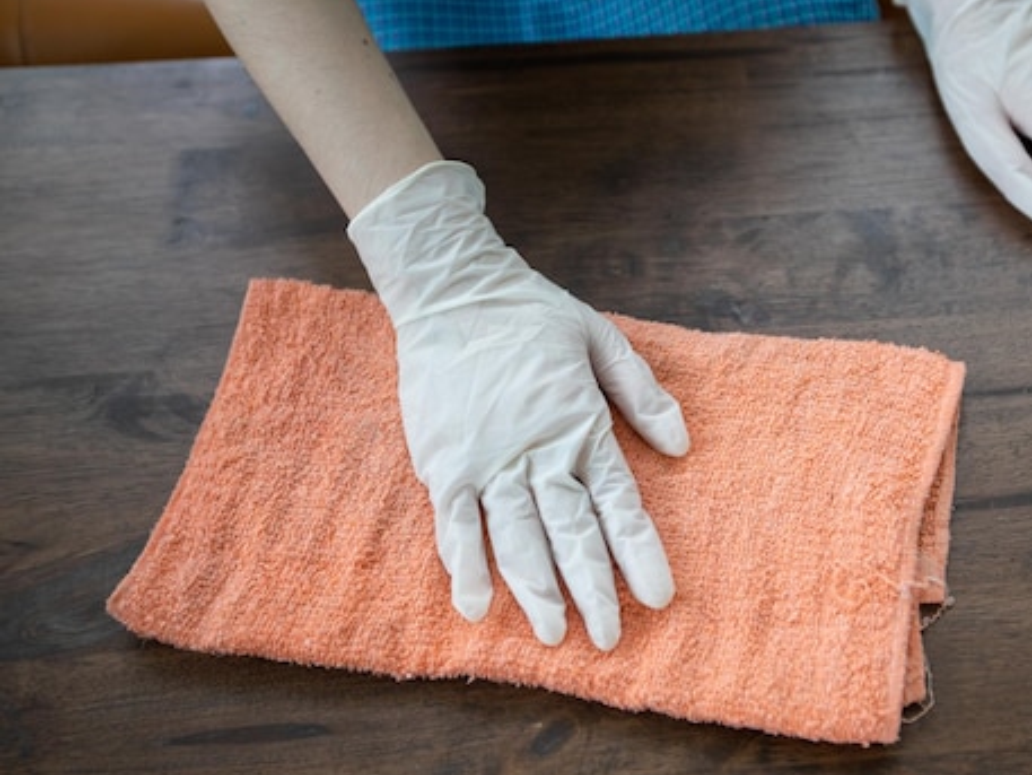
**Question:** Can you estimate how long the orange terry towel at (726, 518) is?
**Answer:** Estimated 33.5cm.

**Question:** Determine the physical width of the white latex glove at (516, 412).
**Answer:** That'd be about 11.0cm.

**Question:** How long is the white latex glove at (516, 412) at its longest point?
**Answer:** 22.7cm, roughly.

